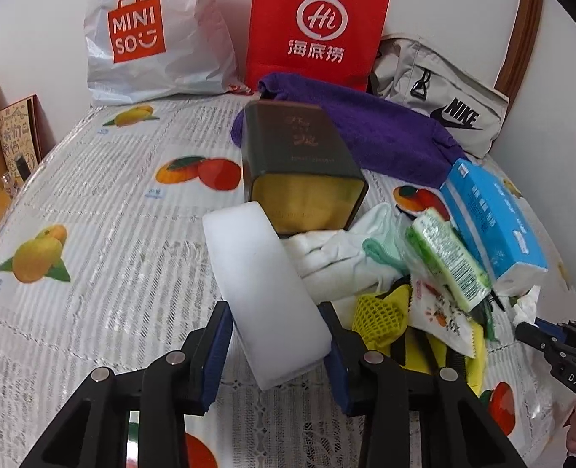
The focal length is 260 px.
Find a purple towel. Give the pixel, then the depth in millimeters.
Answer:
[383,131], 374 millimeters

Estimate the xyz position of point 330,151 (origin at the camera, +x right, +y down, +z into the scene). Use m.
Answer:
(0.031, -0.058, 0.177)

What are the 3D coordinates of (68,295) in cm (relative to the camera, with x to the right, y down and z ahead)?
(-15.2, 4.2, 12.9)

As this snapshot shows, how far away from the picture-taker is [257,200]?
6.52 inches

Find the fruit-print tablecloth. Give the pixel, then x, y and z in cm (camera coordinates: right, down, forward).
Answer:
(109, 245), at (-13.6, 0.8, 16.4)

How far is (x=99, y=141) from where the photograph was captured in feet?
0.81

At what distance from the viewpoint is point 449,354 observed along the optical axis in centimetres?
12.6

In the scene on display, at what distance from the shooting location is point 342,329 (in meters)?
0.09

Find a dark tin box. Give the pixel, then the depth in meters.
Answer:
(303, 169), 0.157 meters

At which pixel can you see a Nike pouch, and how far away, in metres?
(446,106), 0.389 metres

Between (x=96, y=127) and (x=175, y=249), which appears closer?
(x=175, y=249)

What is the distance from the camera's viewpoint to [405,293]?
0.473ft

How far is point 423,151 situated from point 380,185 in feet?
0.56

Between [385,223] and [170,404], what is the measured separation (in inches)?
7.43

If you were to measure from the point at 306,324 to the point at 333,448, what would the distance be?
0.09m

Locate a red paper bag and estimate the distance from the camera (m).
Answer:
(315,22), 0.318 m

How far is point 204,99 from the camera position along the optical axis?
35.5 cm

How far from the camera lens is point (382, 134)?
0.36 m

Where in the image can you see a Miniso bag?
(151, 34)

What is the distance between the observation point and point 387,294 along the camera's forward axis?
0.16 m

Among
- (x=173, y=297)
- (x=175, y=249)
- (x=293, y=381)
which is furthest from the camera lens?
(x=175, y=249)

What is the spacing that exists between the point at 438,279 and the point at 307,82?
384mm

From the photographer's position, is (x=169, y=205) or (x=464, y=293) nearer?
(x=464, y=293)
